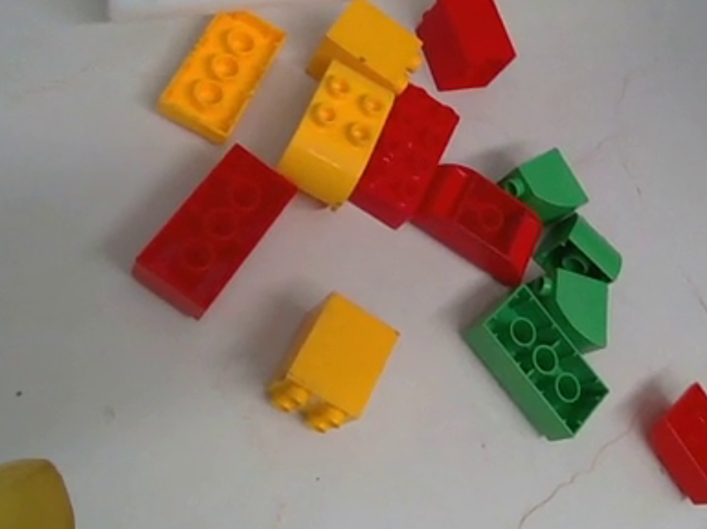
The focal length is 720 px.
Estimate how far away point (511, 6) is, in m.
0.42
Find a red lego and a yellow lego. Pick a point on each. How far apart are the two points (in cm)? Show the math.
Red lego: pixel (700, 443), depth ≈ 33.8 cm
Yellow lego: pixel (333, 362), depth ≈ 26.7 cm
Gap across the image ≈ 17.3 cm
Depth gap = 33.8 − 26.7 = 7.1 cm
Distance = √(gap across the image² + depth gap²) = √(17.3² + 7.1²) = 18.7 cm
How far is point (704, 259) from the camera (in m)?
0.42
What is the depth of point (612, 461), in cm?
34.2
